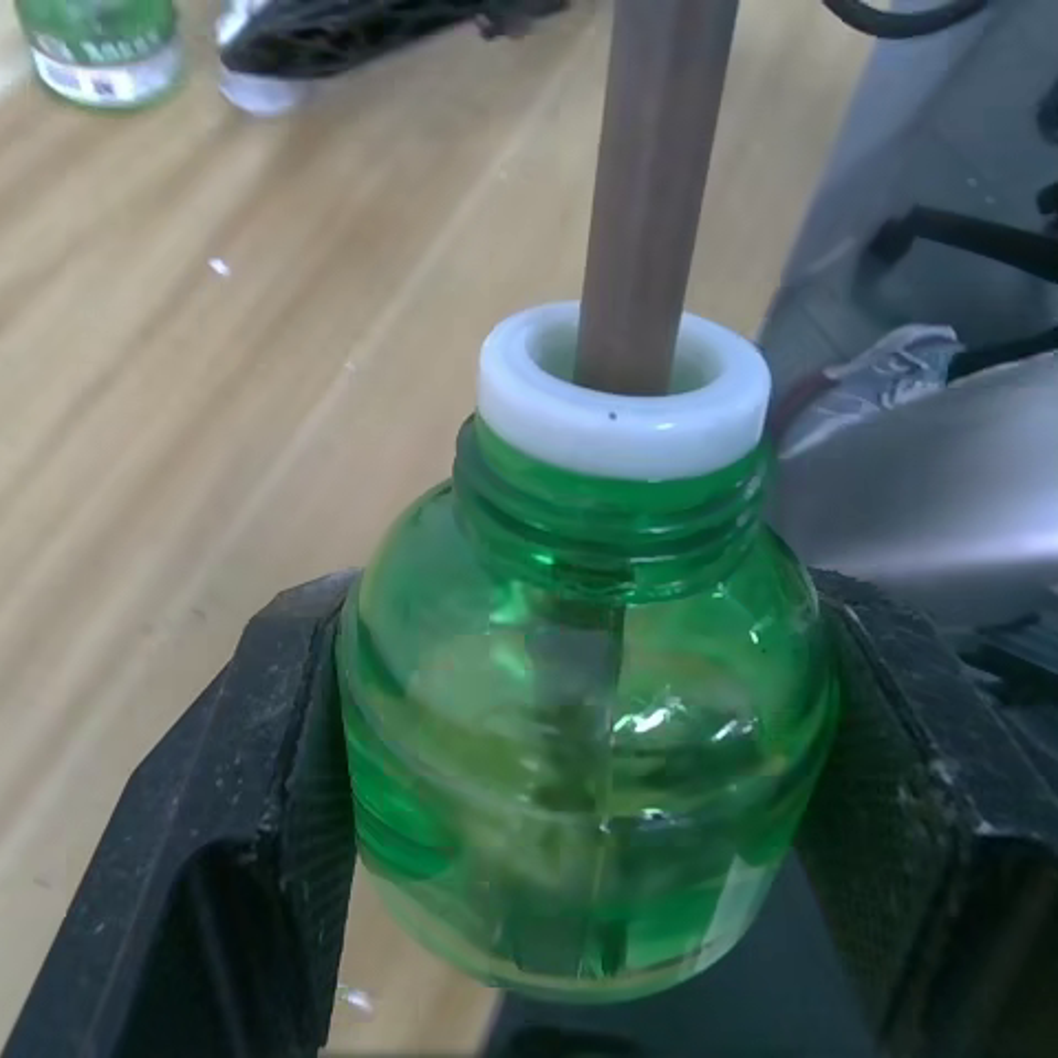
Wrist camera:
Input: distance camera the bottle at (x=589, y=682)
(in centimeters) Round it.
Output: Around 6 cm
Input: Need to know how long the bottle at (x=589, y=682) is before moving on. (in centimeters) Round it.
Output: Around 6 cm
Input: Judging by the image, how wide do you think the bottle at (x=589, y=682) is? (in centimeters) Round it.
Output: Around 4 cm
